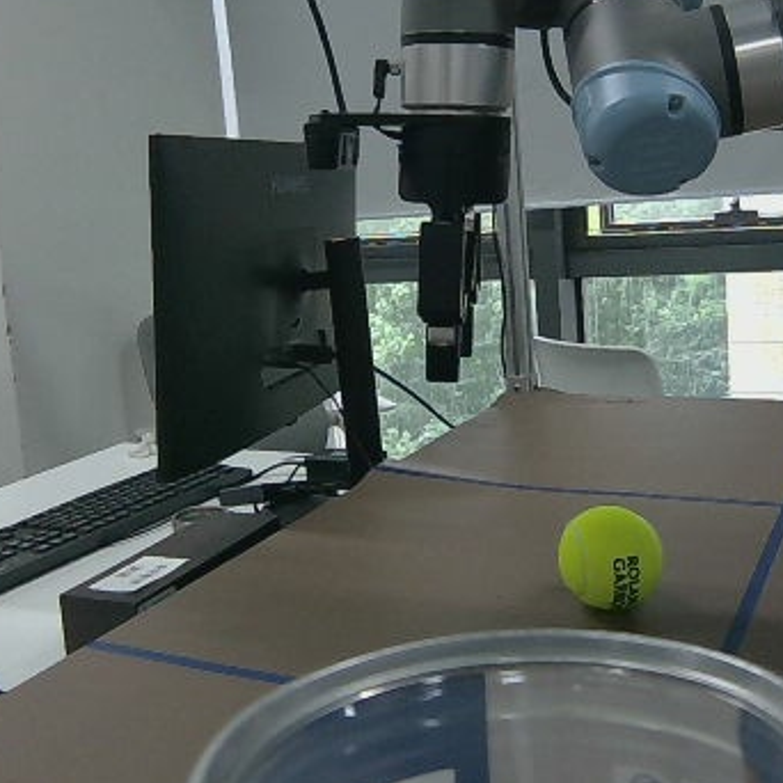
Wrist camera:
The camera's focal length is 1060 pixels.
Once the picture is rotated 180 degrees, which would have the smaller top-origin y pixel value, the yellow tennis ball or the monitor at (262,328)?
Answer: The yellow tennis ball.
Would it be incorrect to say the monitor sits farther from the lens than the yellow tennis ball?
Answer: No.
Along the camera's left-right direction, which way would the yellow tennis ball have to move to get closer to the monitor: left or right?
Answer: Left.
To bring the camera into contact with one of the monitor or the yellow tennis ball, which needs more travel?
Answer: The monitor.
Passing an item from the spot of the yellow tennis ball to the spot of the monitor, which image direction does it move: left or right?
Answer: Left.
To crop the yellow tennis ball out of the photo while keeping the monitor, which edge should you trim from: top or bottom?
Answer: Bottom.
